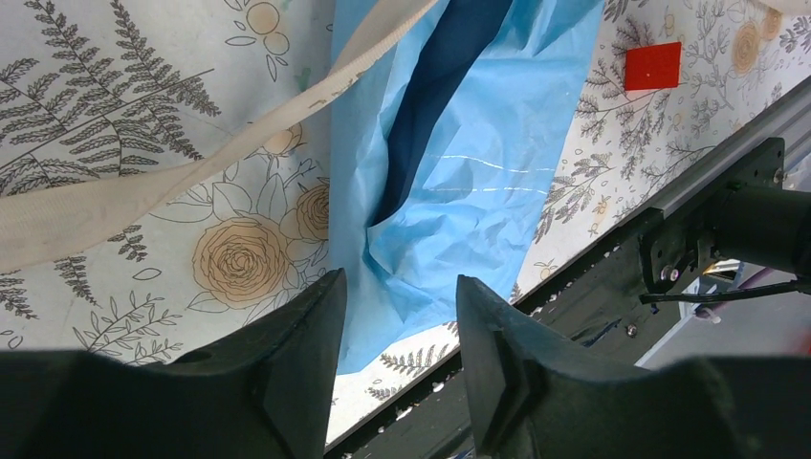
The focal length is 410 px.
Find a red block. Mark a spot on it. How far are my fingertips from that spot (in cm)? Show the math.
Where the fingertips would meet: at (401, 286), depth ~ 14.9 cm
Red block: at (651, 61), depth ~ 25.0 cm
Forward = object depth - fingertip depth = 25.0 - 14.9 = 10.1 cm
Right of the fingertips ~ 15.2 cm
Down from the fingertips ~ -12.5 cm
Straight-line distance = sqrt(forward**2 + right**2 + down**2) = sqrt(10.1**2 + 15.2**2 + (-12.5)**2) = 22.1 cm
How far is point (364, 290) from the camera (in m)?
0.163
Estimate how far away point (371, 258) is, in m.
0.158
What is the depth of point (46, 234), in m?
0.142
